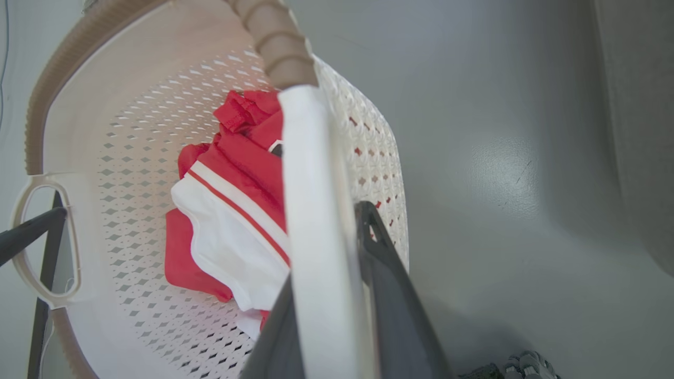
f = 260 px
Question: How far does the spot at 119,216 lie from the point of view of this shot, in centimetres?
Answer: approximately 22.1cm

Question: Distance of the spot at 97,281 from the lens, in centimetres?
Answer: approximately 20.7cm

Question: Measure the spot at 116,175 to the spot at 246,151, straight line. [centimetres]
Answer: approximately 13.4cm

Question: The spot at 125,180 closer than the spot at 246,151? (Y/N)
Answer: N

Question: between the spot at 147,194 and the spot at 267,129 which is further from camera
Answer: the spot at 147,194

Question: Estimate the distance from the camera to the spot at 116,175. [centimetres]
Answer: approximately 21.5cm

